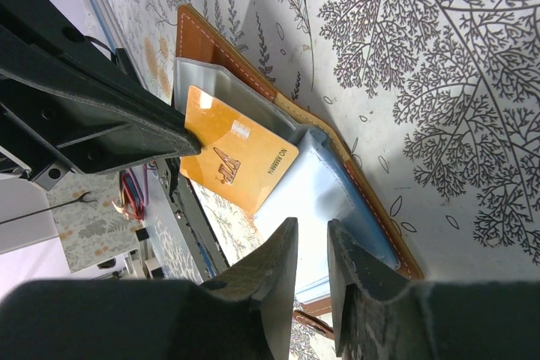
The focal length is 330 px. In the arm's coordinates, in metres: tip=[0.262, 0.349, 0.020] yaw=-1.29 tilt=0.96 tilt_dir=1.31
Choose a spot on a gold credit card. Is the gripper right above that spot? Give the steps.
Gold credit card: pixel (239, 166)
Where the gripper would land: (323, 218)
Error right in the picture: about -0.046 m
Error up in the picture: about 0.016 m
Picture right, in the arm's axes = (cos(yaw), sin(yaw)) = (cos(-1.29), sin(-1.29)) = (0.277, -0.961)
Picture up, in the arm's axes = (-sin(yaw), cos(yaw)) = (0.961, 0.277)
Move = error right * picture right + error up * picture up = -0.046 * (0.277, -0.961) + 0.016 * (0.961, 0.277) = (0.003, 0.049) m
New position = tip + move = (0.262, 0.349) + (0.003, 0.049) = (0.265, 0.398) m
Distance to move = sqrt(0.003^2 + 0.049^2) = 0.049 m
Lined up (within 0.02 m)? 0.049 >= 0.02, so no
